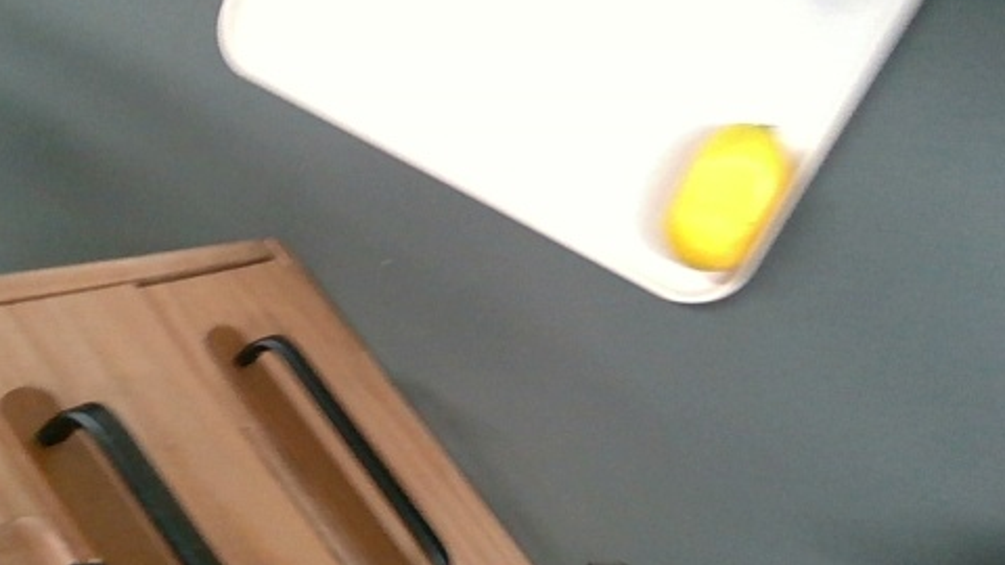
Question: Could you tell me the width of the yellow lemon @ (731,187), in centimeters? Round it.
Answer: 5 centimetres

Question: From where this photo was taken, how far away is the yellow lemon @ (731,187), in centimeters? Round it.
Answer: 41 centimetres

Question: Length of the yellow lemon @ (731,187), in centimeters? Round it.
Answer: 8 centimetres

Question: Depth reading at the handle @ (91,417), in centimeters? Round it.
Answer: 32 centimetres

